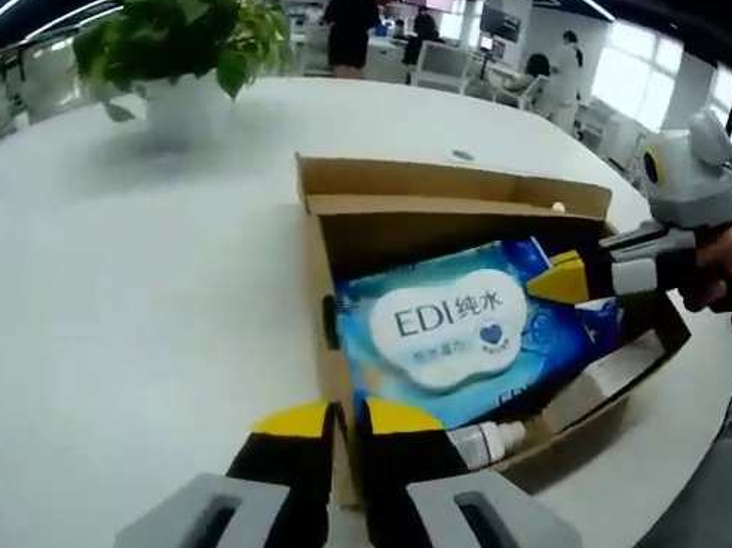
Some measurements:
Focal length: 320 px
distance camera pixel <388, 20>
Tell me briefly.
3.94 m or so.
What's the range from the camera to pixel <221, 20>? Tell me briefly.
Somewhere near 0.28 m.
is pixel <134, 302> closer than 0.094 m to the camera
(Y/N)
N
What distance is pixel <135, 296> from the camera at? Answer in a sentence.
That's 0.22 m.
